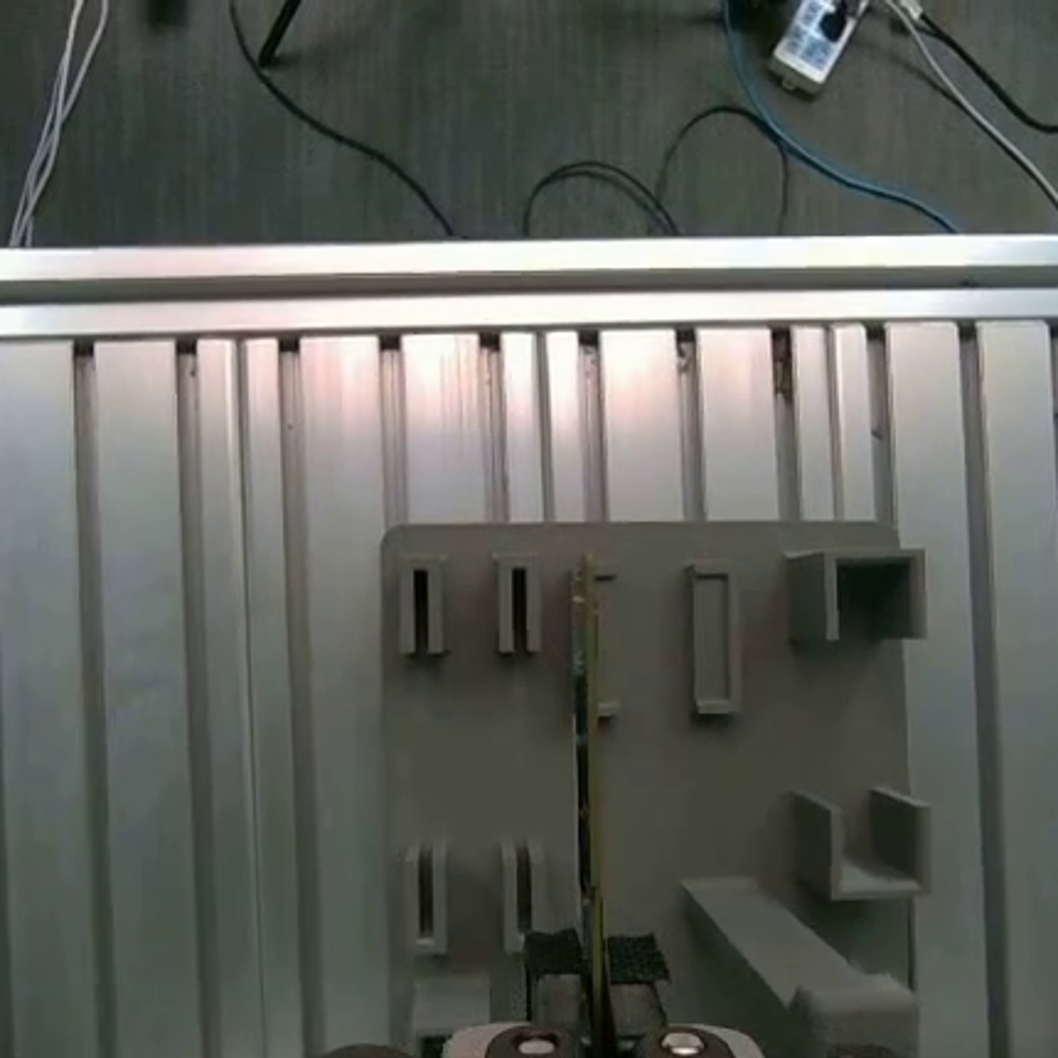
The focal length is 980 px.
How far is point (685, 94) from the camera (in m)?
1.26
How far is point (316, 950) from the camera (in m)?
0.38
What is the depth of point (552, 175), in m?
1.25
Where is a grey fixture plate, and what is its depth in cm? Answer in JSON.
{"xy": [754, 788], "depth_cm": 38.5}
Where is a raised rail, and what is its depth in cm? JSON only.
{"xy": [532, 269], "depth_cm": 38.8}
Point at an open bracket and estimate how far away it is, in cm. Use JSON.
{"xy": [864, 850], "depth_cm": 38.1}
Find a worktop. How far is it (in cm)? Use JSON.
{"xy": [114, 741], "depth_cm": 37.5}
